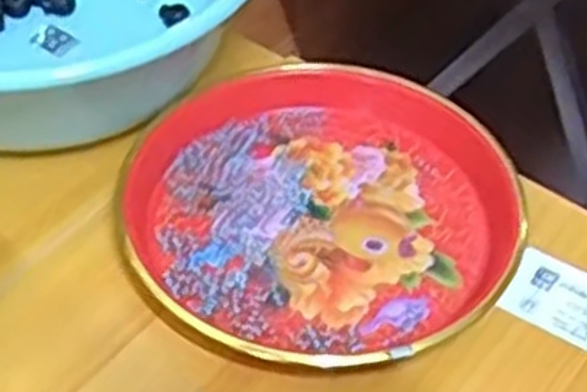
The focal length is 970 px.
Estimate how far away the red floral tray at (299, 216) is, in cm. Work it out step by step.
Endpoints: (118, 221), (527, 221)
Real size ~ 23.2 cm
Apparent size = 527 - 118 = 409 px
Depth = focal length * real size / apparent size = 970 * 23.2 / 409 = 55.0 cm
